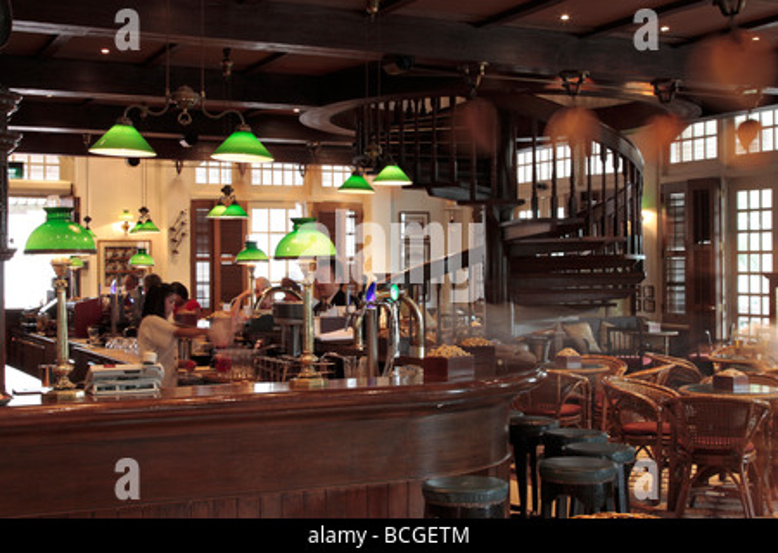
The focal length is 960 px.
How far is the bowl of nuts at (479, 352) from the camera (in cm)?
478.9
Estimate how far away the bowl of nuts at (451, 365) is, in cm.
428.9
